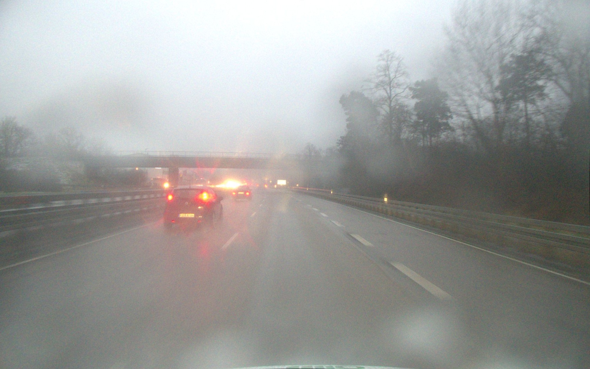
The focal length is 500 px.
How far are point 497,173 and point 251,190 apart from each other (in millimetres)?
21975

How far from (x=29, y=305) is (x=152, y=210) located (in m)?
8.53

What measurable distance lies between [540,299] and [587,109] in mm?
30108

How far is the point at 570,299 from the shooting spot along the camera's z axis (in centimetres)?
740

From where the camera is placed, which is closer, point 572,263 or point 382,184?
point 572,263

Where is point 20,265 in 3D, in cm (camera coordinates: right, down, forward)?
(-534, 152, 948)

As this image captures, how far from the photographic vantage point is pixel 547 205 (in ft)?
81.5

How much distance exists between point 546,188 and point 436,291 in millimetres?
20870

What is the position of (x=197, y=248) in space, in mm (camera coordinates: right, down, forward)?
(-3118, 1937, 15112)

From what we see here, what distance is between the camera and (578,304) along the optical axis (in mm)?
7104

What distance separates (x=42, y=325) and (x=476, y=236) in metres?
15.1

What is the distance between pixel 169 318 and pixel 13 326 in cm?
166

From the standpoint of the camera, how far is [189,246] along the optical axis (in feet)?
49.5

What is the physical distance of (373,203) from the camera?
99.4ft

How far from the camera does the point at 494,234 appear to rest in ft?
58.1

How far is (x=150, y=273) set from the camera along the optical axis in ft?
28.0

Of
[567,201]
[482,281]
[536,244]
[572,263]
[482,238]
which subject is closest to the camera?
[482,281]

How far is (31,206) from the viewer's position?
12171 millimetres

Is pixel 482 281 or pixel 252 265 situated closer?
pixel 482 281

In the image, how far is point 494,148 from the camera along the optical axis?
91.9ft

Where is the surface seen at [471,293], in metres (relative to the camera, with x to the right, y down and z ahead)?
(2.59, 1.60, 7.47)

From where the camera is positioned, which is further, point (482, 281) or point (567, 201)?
point (567, 201)

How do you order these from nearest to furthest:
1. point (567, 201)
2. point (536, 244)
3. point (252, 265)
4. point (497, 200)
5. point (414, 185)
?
1. point (252, 265)
2. point (536, 244)
3. point (567, 201)
4. point (497, 200)
5. point (414, 185)
